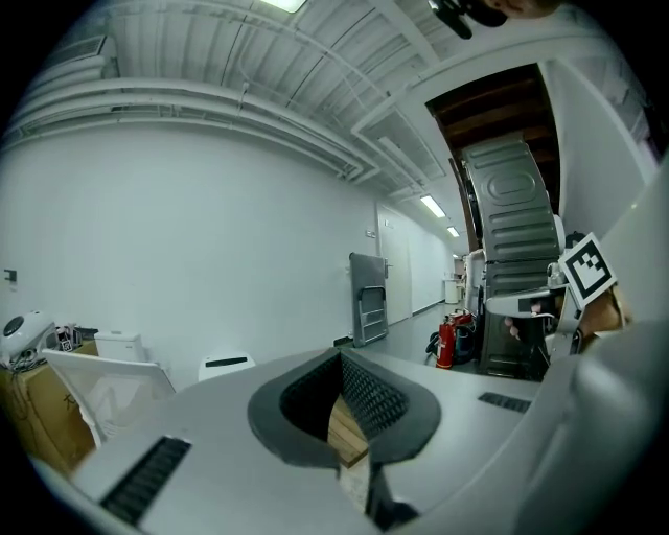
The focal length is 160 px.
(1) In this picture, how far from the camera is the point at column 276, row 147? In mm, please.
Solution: 1477 millimeters
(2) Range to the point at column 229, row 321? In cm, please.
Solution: 111.4 centimeters
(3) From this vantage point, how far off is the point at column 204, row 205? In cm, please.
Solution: 103.8 centimeters
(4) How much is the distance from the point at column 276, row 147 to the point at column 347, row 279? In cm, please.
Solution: 179.8 centimeters
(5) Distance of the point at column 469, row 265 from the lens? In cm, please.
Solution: 148.1 centimeters
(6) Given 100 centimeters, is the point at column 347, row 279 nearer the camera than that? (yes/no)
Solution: no
